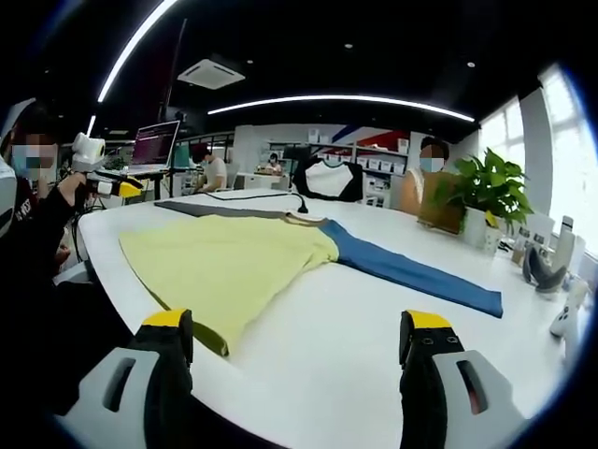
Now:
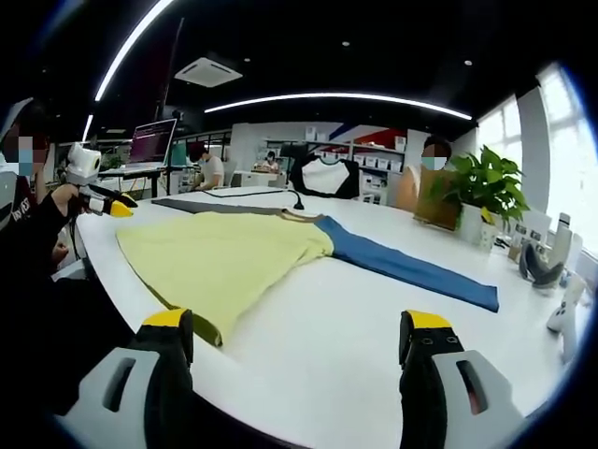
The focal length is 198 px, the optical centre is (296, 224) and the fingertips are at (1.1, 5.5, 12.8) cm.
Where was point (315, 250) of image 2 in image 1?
[320, 255]
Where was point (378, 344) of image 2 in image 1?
[384, 351]
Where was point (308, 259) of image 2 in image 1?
[314, 265]
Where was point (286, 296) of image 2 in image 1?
[292, 304]
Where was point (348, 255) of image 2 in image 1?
[352, 261]
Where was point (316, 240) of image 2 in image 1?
[321, 245]
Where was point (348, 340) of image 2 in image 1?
[354, 348]
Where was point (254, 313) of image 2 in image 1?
[260, 321]
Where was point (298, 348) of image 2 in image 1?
[305, 357]
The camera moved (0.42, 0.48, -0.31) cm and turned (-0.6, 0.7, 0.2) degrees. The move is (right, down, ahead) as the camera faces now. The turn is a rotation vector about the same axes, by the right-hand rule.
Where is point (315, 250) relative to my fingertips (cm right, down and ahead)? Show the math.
In image 1: (320, 255)
Lens distortion: small
Corrected for the turn = (320, 255) rotated by (0.6, -0.7, -0.2) degrees = (318, 253)
Parallax in x = 318 − 315 = 3 px, too small to triangulate
Estimated depth ≈ 31.7 cm
Right of the camera = (x − centre x) × depth ÷ focal length = (315 − 296) × 31.7 ÷ 198 = 3.0 cm
Down from the camera = (y − centre y) × depth ÷ focal length = (250 − 224) × 31.7 ÷ 198 = 4.2 cm
From the fingertips = (right, down, depth) − fingertips = (3.0, 4.2, 31.7) − (1.1, 5.5, 12.8) = (1.9, -1.3, 18.9) cm
Would closing now pinch that exact spot? no
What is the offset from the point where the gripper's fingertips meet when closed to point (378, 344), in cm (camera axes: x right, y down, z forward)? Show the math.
In image 1: (384, 351)
Lens distortion: too large to triangulate
Estimated depth ≈ 13.7 cm
Right of the camera ≈ 7.1 cm
Down from the camera ≈ 10.5 cm
From the fingertips = (right, down, depth) − fingertips = (7.1, 10.5, 13.7) − (1.1, 5.5, 12.8) = (6.0, 5.0, 0.9) cm
Would closing now pinch that exact spot? no
